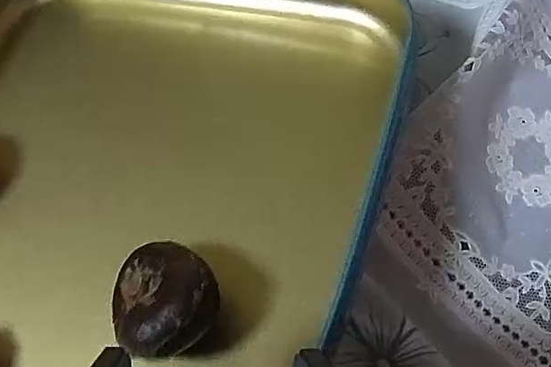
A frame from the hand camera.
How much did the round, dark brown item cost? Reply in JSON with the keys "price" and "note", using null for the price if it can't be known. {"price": null, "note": "The photo doesn't show what it cost, so I can't tell."}
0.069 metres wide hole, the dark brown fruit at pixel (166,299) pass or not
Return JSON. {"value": true}
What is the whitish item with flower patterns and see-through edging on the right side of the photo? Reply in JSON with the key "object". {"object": "lace cloth"}
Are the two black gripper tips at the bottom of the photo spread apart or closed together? The gripper tips are spread apart.
